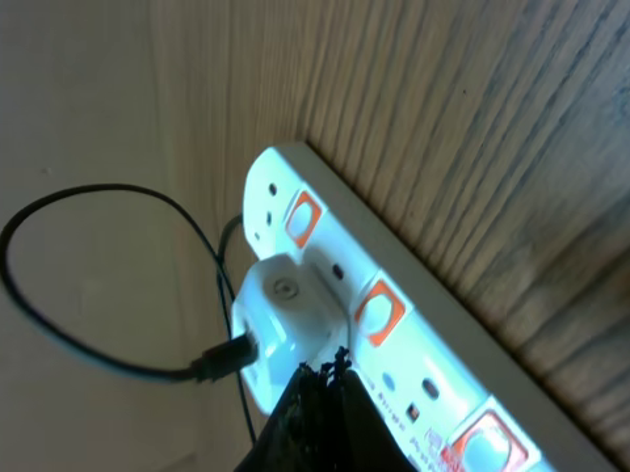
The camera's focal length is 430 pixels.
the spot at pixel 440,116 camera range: 13.3 cm
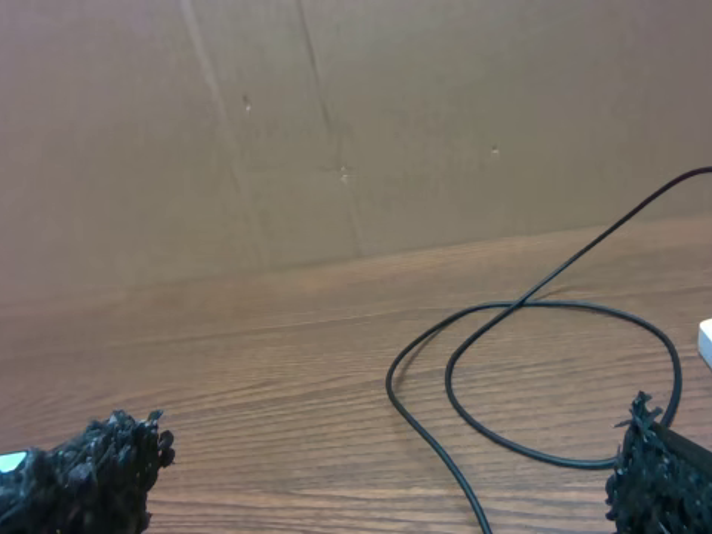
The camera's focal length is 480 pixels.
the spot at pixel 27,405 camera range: 52.9 cm
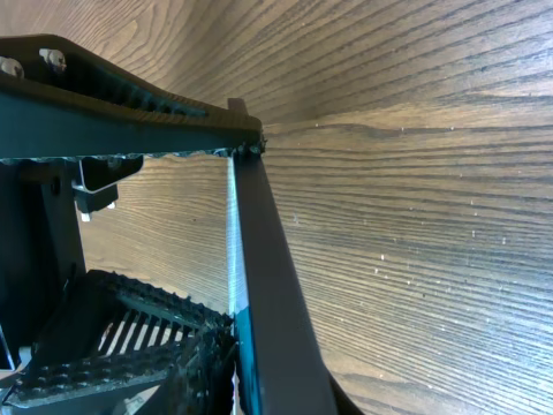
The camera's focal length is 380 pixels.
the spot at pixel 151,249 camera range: 45.8 cm
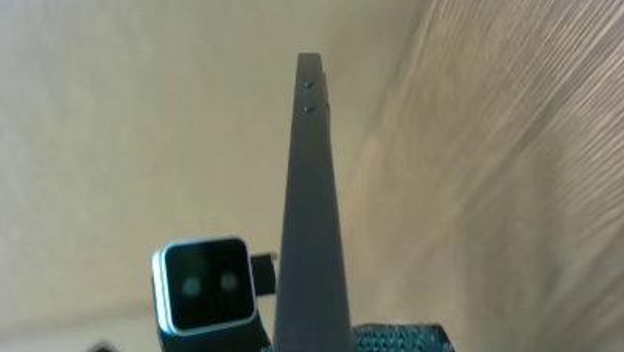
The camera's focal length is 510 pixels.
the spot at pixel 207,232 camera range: 70.6 cm
